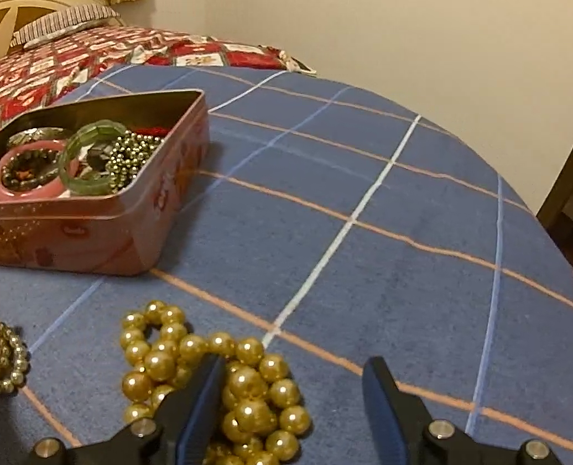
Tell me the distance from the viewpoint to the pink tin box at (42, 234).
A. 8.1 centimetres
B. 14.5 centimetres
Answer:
B. 14.5 centimetres
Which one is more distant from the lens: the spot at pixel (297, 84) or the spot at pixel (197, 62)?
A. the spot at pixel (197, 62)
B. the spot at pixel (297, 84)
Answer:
A. the spot at pixel (197, 62)
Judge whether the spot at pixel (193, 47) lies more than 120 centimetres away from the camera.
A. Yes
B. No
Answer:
B. No
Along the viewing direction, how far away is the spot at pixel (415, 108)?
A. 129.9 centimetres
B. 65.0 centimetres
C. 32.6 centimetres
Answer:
A. 129.9 centimetres
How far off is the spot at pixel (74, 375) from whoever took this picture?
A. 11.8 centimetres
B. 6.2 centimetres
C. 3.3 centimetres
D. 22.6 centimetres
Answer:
A. 11.8 centimetres
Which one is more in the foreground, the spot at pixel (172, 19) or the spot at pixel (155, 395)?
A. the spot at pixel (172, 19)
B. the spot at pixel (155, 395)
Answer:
B. the spot at pixel (155, 395)
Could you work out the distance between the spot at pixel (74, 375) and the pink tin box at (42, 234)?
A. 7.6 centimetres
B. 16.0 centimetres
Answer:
A. 7.6 centimetres
